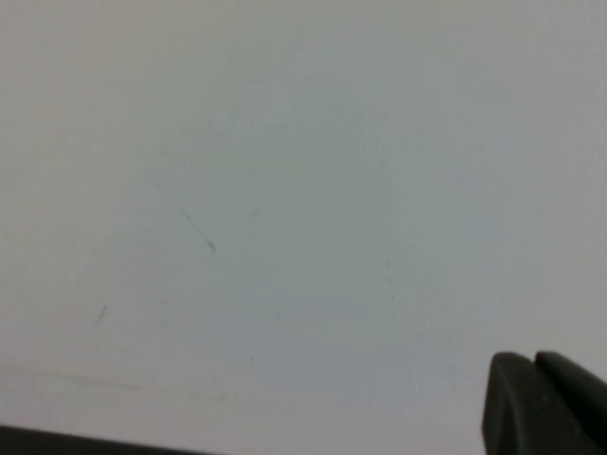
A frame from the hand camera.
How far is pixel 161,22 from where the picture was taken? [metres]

about 0.500 m

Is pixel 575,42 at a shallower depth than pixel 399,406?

yep

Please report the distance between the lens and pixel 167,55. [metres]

about 0.506 m

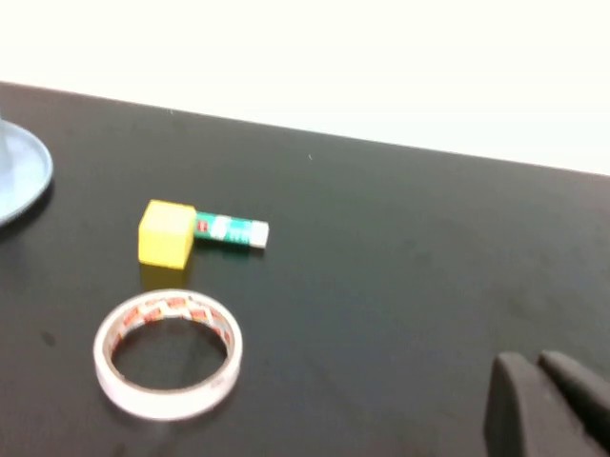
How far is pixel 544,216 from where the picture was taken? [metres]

about 0.595 m

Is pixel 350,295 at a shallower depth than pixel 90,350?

nope

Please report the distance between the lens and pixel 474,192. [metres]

about 0.609 m

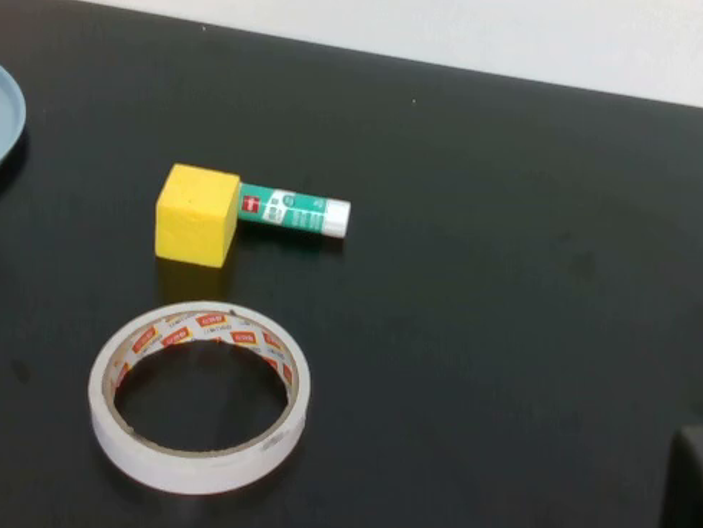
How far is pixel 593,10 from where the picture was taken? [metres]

about 0.616 m

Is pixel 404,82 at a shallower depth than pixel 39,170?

nope

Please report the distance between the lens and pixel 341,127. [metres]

about 0.569 m

